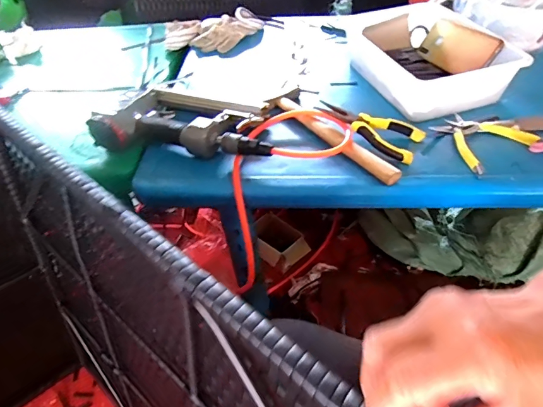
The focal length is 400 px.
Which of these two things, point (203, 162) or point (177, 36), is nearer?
point (203, 162)

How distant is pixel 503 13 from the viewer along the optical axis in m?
0.744

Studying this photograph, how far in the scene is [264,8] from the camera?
1.506 meters

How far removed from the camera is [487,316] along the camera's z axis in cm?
19.2

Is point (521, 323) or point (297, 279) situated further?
point (297, 279)

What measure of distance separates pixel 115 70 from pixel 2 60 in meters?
0.270

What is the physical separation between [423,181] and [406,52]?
35.8cm

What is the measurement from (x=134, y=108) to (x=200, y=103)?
0.105m

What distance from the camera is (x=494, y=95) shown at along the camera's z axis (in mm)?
619

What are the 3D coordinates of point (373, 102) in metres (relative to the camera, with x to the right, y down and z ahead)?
(0.178, -0.177, 0.707)

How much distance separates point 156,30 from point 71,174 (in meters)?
0.717

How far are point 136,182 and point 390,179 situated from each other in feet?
1.128

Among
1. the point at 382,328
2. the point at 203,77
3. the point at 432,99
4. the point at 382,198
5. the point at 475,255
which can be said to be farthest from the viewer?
the point at 475,255

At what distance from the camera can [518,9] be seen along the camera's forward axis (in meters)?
0.735

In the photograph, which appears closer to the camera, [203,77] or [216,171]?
[216,171]

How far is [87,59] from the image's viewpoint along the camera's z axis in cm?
94.4

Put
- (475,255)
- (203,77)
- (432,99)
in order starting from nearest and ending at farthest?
(432,99), (203,77), (475,255)

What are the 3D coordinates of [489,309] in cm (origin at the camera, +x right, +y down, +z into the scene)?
(10.7, 5.2, 19.9)

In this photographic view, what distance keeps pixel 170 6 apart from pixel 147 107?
0.897 m

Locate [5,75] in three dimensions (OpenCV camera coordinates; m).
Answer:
(-0.598, -0.288, 0.911)

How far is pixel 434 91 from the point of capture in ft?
2.020

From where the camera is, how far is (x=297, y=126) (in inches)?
25.33

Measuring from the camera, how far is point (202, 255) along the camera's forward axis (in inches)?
35.65
